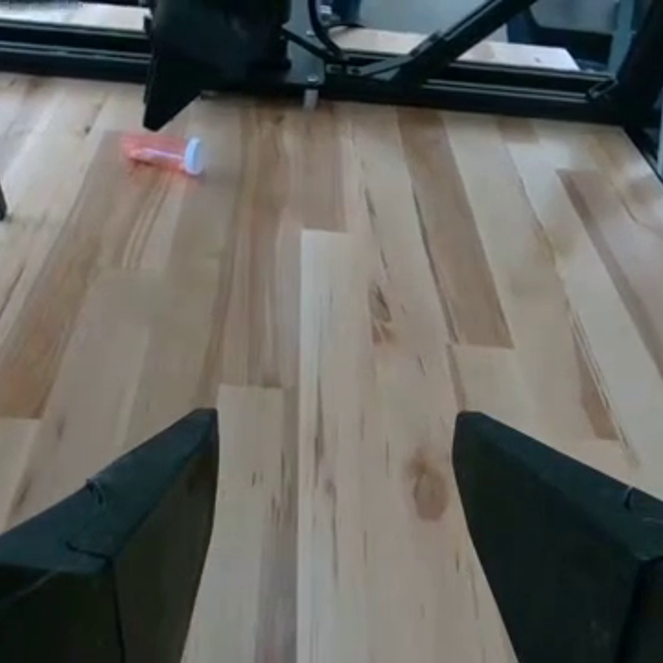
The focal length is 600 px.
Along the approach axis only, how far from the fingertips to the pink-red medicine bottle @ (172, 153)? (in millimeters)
397
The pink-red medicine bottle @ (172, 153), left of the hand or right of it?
left
